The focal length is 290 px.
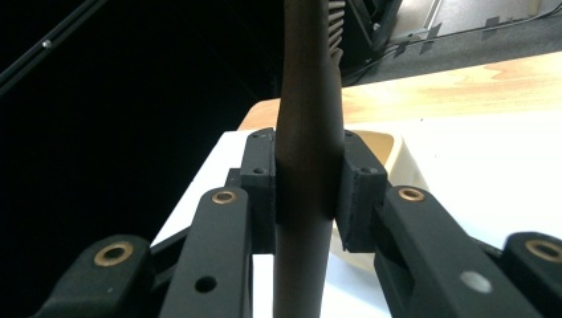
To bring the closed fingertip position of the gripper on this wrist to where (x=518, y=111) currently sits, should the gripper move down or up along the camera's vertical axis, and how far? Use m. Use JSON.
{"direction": "up", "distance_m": 0.054}

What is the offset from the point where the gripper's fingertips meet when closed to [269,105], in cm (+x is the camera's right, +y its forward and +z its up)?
(-3.1, 48.9, 11.8)

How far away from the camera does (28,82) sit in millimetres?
882

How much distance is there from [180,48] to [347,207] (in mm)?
1299

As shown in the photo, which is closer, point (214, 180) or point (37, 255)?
point (214, 180)

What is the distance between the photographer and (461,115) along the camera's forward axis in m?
0.324

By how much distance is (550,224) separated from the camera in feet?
0.681

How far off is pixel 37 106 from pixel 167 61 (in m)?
0.470

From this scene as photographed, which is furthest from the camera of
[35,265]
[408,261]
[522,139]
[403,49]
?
[403,49]

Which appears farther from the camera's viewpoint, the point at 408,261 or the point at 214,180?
the point at 214,180

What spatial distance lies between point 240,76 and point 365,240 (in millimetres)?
1438

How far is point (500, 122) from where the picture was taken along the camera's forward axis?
0.275m

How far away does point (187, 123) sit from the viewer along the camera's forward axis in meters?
1.256

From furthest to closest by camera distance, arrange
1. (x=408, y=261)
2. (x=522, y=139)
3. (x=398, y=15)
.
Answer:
(x=398, y=15), (x=522, y=139), (x=408, y=261)

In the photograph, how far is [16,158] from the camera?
880mm

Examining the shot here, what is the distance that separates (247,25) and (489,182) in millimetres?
1320

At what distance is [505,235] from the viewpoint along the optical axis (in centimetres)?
21.9

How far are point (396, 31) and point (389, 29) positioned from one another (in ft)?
0.151

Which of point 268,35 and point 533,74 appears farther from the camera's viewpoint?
point 268,35

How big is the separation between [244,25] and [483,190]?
1.317 meters

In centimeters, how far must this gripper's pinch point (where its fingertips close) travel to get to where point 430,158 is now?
23.5

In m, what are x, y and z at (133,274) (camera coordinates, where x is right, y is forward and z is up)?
(-0.028, 0.054, -0.022)

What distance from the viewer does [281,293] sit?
106mm

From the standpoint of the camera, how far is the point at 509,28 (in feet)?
3.959

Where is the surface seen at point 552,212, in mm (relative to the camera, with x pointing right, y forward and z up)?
(200, 211, -40)

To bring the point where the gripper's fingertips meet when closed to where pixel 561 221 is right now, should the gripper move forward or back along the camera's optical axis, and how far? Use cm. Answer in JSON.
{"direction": "forward", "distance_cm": 9.3}

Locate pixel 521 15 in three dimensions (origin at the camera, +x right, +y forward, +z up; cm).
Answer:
(101.8, 121.0, 60.6)
